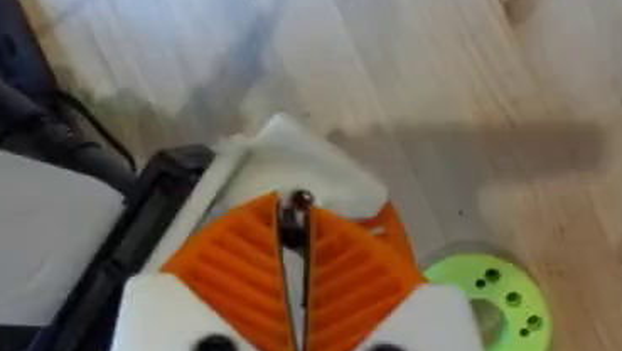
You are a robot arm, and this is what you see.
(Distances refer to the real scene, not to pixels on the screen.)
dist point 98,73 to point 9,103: 18.9 centimeters
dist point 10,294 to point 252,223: 9.3 centimeters
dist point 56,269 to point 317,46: 24.5 centimeters
